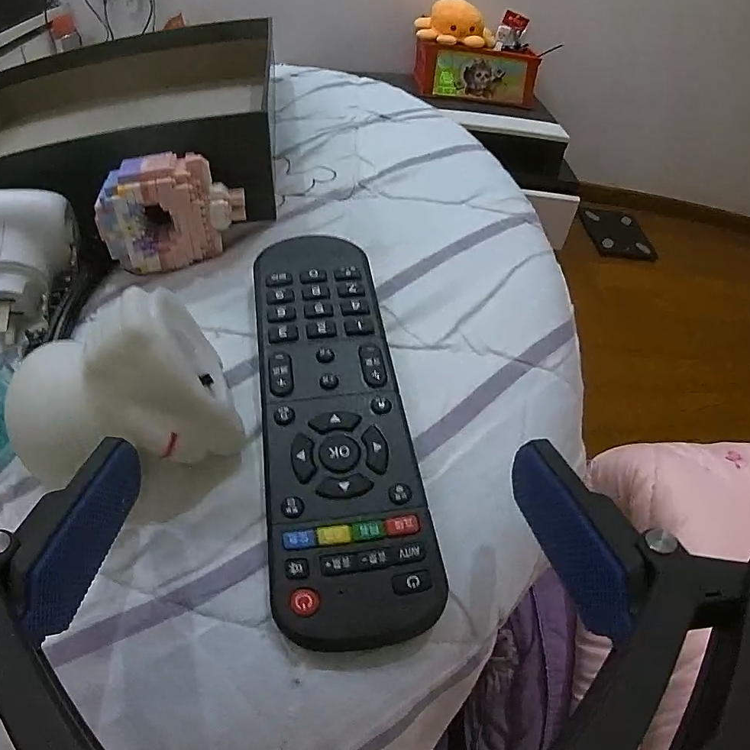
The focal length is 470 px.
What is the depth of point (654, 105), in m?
1.235
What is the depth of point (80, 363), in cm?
11.5
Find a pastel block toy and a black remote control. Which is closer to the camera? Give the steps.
Pastel block toy: at (164, 212), depth ≈ 18.6 cm
Black remote control: at (355, 564), depth ≈ 10.5 cm
Comparison: 10.5 < 18.6
Answer: black remote control
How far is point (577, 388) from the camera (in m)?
0.163
